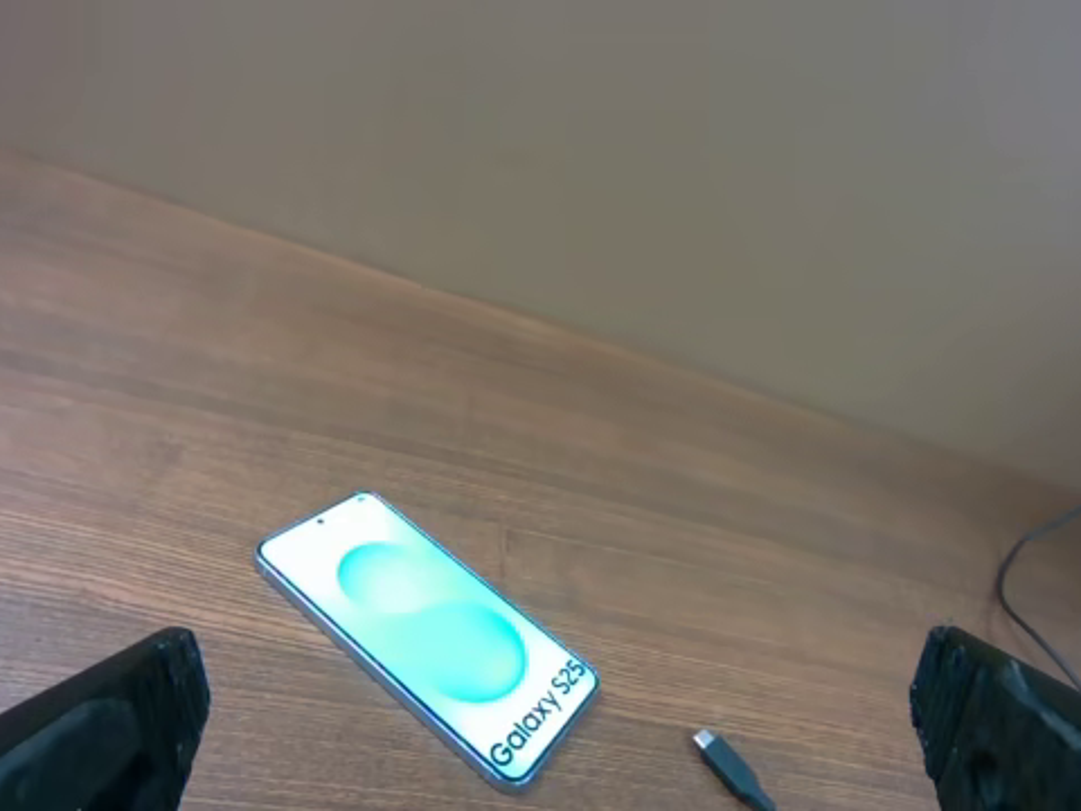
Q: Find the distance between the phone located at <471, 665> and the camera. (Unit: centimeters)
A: 30.2
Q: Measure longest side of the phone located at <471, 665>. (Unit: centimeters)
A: 14.8
